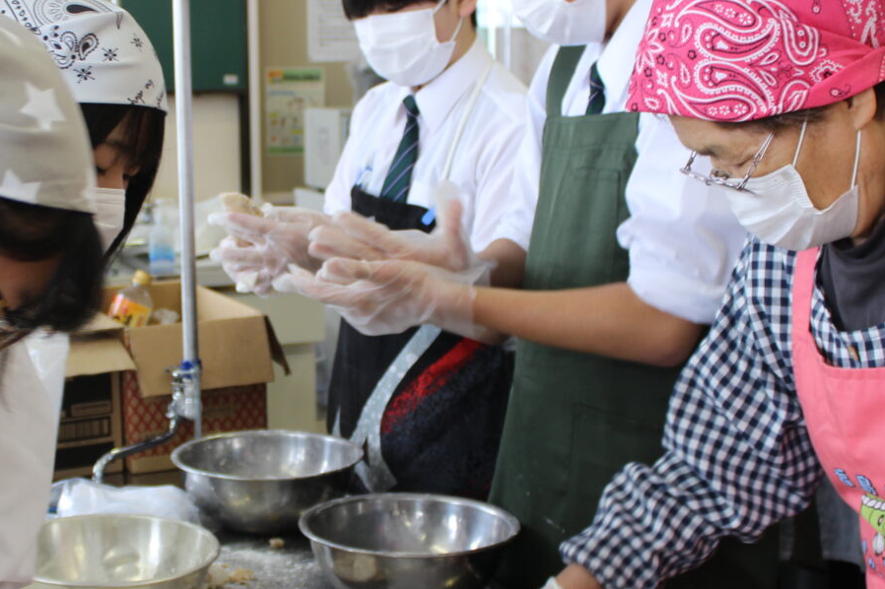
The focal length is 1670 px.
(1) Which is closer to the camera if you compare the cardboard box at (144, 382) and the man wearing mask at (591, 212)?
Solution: The man wearing mask.
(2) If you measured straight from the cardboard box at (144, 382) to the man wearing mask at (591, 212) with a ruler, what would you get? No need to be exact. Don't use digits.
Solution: Ninety centimetres.
